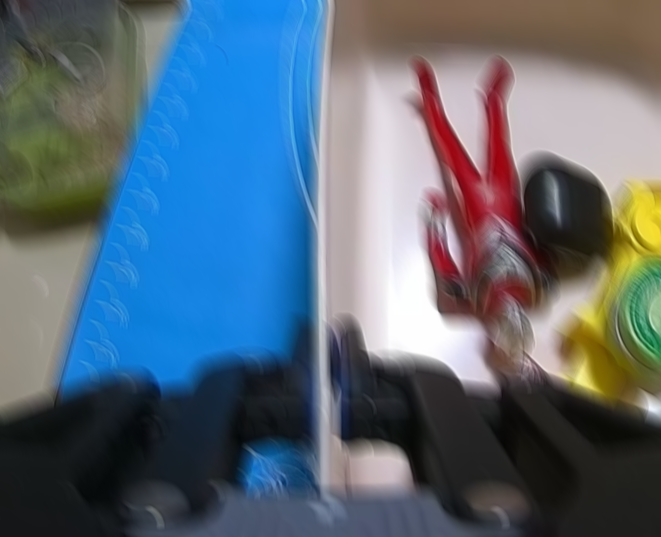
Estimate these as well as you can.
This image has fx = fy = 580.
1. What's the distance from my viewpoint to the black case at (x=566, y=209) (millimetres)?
227
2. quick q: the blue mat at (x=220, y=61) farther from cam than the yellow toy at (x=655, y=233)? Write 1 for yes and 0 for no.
1
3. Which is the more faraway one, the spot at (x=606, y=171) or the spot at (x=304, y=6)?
spot at (x=304, y=6)
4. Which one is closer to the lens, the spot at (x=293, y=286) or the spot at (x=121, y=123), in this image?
spot at (x=293, y=286)
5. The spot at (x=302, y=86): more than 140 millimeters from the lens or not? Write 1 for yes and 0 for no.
1
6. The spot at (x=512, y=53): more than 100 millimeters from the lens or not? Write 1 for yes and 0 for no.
1
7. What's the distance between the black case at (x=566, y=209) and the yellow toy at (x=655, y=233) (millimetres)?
46
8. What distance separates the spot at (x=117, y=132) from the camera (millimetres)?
713
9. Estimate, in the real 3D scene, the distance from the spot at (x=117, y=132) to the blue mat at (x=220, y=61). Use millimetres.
464
